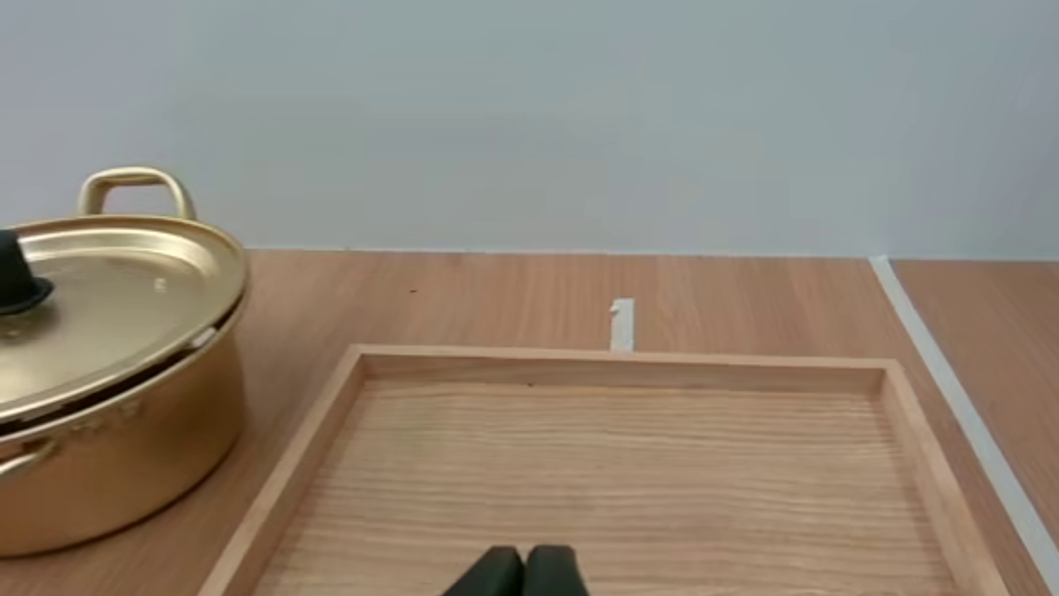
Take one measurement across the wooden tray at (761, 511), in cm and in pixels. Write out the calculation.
Real span ≈ 26.1 cm
Edges: (251, 510), (980, 536)
Span in the image = √((980 − 251)² + (536 − 510)²) = 729 px
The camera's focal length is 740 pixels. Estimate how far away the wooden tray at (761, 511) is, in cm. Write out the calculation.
Depth = focal length × real span / span in the image = 740 × 26.1 / 729 = 26.5 cm
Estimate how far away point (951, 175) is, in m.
0.448
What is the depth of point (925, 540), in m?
0.275
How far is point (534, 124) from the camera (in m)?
0.439
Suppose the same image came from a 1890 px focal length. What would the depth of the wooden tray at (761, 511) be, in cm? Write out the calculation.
Depth = focal length × real span / span in the image = 1890 × 26.1 / 729 = 67.7 cm
